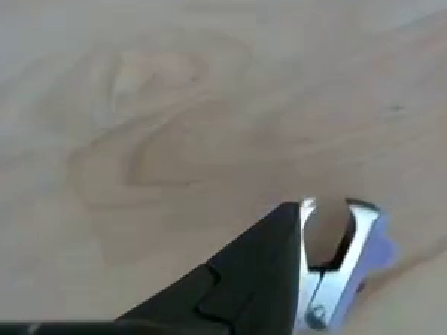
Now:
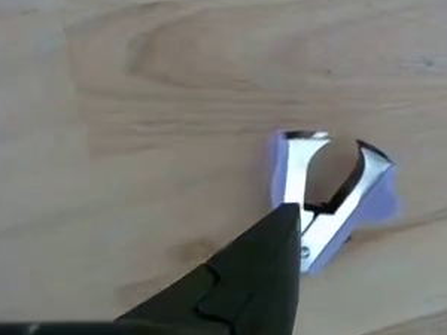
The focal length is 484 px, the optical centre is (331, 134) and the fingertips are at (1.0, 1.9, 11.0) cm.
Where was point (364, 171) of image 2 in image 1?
[357, 226]
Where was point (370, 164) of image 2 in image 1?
[361, 218]
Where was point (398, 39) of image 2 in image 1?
[364, 94]
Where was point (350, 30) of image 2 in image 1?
[317, 97]
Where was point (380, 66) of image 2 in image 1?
[353, 122]
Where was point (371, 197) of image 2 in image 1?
[369, 247]
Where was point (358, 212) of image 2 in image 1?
[360, 264]
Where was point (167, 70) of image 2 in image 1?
[160, 173]
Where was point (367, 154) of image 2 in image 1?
[356, 209]
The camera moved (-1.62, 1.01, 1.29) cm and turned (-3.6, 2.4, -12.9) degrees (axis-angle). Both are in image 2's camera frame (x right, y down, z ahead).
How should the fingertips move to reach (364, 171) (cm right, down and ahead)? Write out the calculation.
Match in image 1: (357, 226)
Lens distortion: small
Without the rotation = (357, 226) rotated by (3.6, -2.4, 12.9) degrees = (319, 196)
Shift in x = 319 - 364 = -45 px
Pixels from centre = 319 - 331 = -12 px
Depth = (focal length · move right - pixels from centre · move ahead) / shift = (484 · (-1.62) - (-12) · 1.29) / (-45) = (-784.08 - (-15.48)) / (-45) = -768.6 / (-45) = 17.1 cm
Right of the camera = (x - centre x) · depth / focal length = (364 - 331) · 17.1 / 484 = 1.2 cm
Down from the camera = (y - centre y) · depth / focal length = (171 - 134) · 17.1 / 484 = 1.3 cm
Offset = (right, down, depth) - fingertips = (1.2, 1.3, 17.1) - (1.0, 1.9, 11.0) = (0.2, -0.6, 6.1) cm
Would the fingertips close on that exact spot? no
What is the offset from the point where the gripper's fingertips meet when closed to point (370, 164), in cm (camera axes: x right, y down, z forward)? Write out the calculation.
Match in image 1: (361, 218)
Lens distortion: small
Without the rotation = (361, 218) rotated by (3.6, -2.4, 12.9) degrees = (325, 189)
Shift in x = 325 - 370 = -45 px
Pixels from centre = 325 - 331 = -6 px
Depth = (focal length · move right - pixels from centre · move ahead) / shift = (484 · (-1.62) - (-6) · 1.29) / (-45) = (-784.08 - (-7.74)) / (-45) = -776.34 / (-45) = 17.3 cm
Right of the camera = (x - centre x) · depth / focal length = (370 - 331) · 17.3 / 484 = 1.4 cm
Down from the camera = (y - centre y) · depth / focal length = (164 - 134) · 17.3 / 484 = 1.1 cm
Offset = (right, down, depth) - fingertips = (1.4, 1.1, 17.3) - (1.0, 1.9, 11.0) = (0.4, -0.8, 6.3) cm
Would the fingertips close on that exact spot? no
